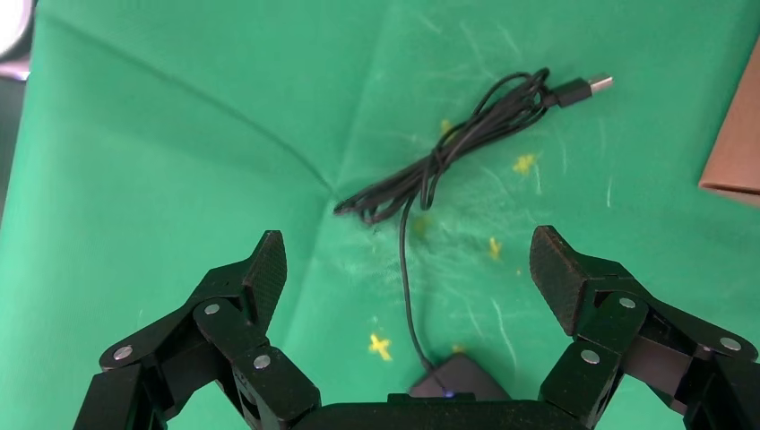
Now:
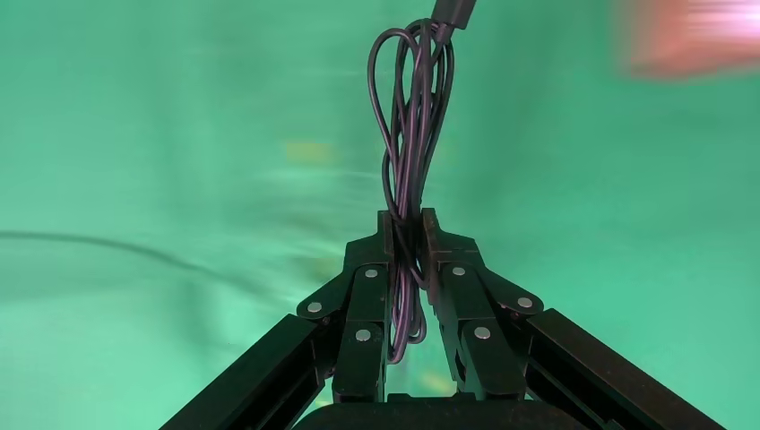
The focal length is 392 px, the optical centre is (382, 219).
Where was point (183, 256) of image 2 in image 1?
[333, 183]
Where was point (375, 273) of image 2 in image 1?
on the gripper
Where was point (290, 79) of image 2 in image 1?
[477, 79]
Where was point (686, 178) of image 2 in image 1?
[713, 281]
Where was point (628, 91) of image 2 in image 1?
[704, 197]
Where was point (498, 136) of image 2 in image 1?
[600, 191]
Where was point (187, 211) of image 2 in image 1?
[353, 149]
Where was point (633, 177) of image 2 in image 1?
[677, 264]
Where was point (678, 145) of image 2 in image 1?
[719, 254]
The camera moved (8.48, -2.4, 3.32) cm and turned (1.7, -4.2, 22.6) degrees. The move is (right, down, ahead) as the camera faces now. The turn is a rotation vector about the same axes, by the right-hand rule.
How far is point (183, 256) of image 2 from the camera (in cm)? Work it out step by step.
In image 1: (333, 183)
Lens distortion: small
With the camera's turn undone = (333, 183) rotated by (-1.7, 4.2, -22.6) degrees = (354, 210)
Shift in x = 354 - 183 = 171 px
Pixels from centre = 354 - 382 = -28 px
Depth = (focal length * move right - pixels from centre * move ahead) / shift = (392 * 8.48 - (-28) * 3.32) / 171 = (3324.16 - (-92.96)) / 171 = 3417.12 / 171 = 20.0 cm
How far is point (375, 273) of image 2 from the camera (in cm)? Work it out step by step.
In image 1: it moves with the camera, so can't triangulate
Estimated depth ≈ 11.1 cm
